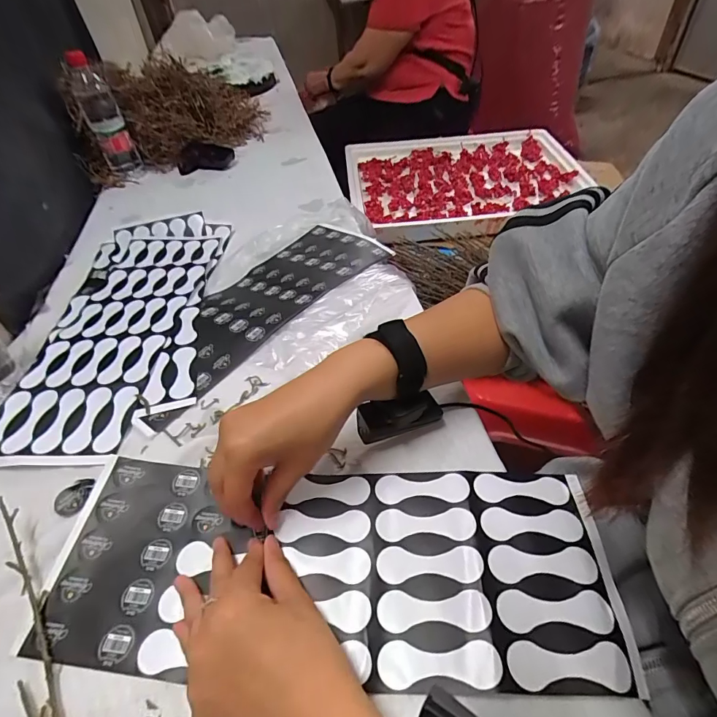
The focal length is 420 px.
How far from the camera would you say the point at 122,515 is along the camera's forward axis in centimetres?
33.9

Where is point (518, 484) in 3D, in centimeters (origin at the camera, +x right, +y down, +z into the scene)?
(13.0, 10.2, 34.0)

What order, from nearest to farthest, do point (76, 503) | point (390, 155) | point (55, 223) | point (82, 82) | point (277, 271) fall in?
1. point (76, 503)
2. point (277, 271)
3. point (55, 223)
4. point (82, 82)
5. point (390, 155)

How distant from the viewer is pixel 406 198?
1062 mm

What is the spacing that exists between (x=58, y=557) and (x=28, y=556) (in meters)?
0.027

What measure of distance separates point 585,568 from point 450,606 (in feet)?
0.328

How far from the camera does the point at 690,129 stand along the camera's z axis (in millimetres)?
221

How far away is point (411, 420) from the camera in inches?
13.88

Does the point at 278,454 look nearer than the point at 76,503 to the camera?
Yes

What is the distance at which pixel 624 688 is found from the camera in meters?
0.246

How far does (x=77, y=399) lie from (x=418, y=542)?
1.194 feet

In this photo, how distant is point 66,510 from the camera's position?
1.152 ft

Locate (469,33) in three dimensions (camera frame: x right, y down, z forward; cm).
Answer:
(34.6, -100.9, 130.5)

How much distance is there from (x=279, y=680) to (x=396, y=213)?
3.155 feet

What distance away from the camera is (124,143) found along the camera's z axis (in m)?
0.831

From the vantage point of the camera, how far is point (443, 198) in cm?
104.9

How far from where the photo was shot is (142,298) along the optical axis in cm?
55.2

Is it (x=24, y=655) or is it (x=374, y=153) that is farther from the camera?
(x=374, y=153)

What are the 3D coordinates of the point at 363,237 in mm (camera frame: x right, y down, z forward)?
(8, -184, 639)

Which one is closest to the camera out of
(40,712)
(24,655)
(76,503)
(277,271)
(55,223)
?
(40,712)

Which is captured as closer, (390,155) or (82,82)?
(82,82)

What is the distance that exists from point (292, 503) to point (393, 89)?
1.361 m

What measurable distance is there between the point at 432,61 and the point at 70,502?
1.459m
